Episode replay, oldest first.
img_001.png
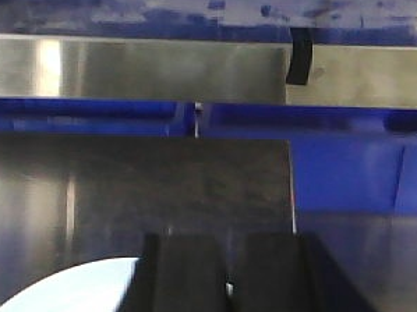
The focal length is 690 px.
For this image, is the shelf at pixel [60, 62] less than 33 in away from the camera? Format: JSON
{"result": true}
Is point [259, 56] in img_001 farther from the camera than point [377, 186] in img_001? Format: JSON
{"result": false}
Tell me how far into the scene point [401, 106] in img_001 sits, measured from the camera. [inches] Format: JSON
{"result_in": 22.9}
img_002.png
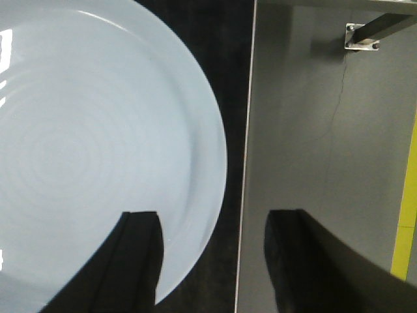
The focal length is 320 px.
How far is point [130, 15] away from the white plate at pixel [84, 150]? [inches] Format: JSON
{"result_in": 3.0}
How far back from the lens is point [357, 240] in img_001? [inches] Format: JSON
{"result_in": 46.6}
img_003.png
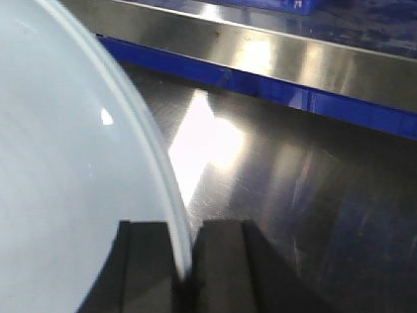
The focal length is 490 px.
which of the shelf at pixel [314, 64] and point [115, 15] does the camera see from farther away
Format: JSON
{"result": "point [115, 15]"}
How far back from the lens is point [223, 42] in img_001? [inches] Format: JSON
{"result_in": 22.1}
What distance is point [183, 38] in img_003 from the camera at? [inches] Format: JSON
{"result_in": 24.4}
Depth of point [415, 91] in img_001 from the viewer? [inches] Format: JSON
{"result_in": 22.5}
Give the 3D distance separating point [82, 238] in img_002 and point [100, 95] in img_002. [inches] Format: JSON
{"result_in": 3.2}
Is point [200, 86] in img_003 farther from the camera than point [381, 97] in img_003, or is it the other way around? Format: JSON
{"result": "point [200, 86] in img_003"}
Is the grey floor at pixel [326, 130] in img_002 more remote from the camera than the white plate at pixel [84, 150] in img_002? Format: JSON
{"result": true}
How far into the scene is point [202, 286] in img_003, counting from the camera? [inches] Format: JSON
{"result_in": 3.6}
